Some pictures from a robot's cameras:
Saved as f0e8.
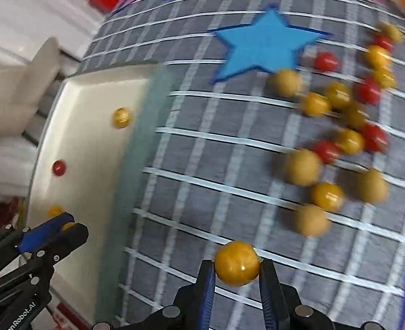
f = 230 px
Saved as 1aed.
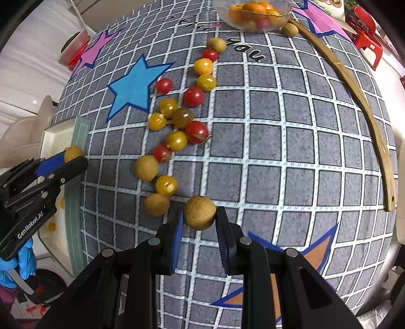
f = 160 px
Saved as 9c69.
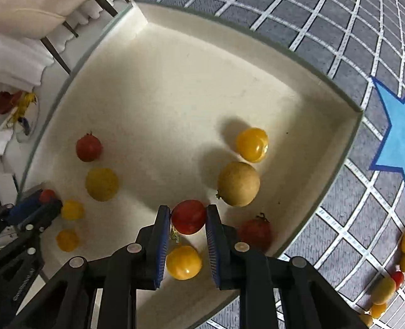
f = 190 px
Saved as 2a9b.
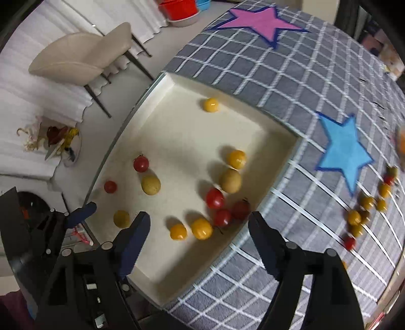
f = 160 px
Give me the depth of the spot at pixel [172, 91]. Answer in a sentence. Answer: The distance between the lens and the spot at pixel [172, 91] is 21.9 cm.
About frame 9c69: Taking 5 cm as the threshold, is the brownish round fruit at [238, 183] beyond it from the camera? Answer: Yes.
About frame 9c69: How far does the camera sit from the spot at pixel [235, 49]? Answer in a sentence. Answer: The spot at pixel [235, 49] lies at roughly 12.3 cm from the camera.
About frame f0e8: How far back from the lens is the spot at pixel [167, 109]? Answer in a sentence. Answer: The camera's distance to the spot at pixel [167, 109] comes out to 23.6 cm.
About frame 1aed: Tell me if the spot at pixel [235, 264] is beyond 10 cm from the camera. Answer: No.
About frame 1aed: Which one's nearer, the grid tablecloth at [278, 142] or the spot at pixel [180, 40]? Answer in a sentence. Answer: Of the grid tablecloth at [278, 142] and the spot at pixel [180, 40], the camera is closer to the grid tablecloth at [278, 142].
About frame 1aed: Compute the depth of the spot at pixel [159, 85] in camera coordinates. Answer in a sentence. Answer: From the lens, the spot at pixel [159, 85] is about 16.0 cm away.
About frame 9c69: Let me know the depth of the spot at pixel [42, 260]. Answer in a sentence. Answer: Seen from the camera, the spot at pixel [42, 260] lies at a depth of 8.9 cm.
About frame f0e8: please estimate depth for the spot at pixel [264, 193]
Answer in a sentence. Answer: The camera sees the spot at pixel [264, 193] at a depth of 17.6 cm.
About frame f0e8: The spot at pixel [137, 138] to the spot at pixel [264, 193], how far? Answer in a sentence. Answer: Between the spot at pixel [137, 138] and the spot at pixel [264, 193], the distance is 12.3 cm.
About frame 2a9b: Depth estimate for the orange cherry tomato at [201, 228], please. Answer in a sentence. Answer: The z-distance from the camera to the orange cherry tomato at [201, 228] is 16.4 cm.
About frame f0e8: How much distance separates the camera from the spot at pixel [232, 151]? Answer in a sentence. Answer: The spot at pixel [232, 151] sits 19.5 cm from the camera.
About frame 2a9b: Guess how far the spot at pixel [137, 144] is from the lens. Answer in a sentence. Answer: Along the camera's viewing axis, the spot at pixel [137, 144] is 22.2 cm out.
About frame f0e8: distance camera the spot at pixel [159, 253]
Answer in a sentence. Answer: The camera sees the spot at pixel [159, 253] at a depth of 20.2 cm.
